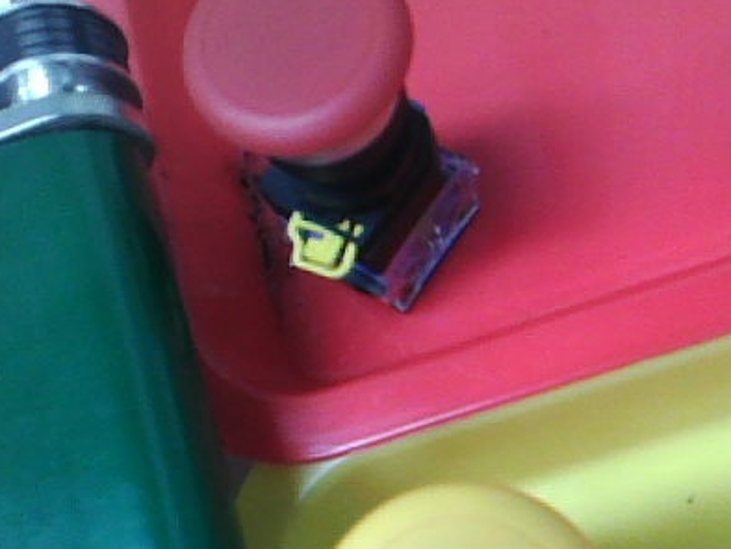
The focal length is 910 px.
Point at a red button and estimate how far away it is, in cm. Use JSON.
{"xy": [294, 62], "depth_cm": 14.9}
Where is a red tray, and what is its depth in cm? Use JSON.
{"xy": [718, 156], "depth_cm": 22.2}
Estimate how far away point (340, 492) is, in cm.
18.1
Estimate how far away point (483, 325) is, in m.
0.217
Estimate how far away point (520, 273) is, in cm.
21.9
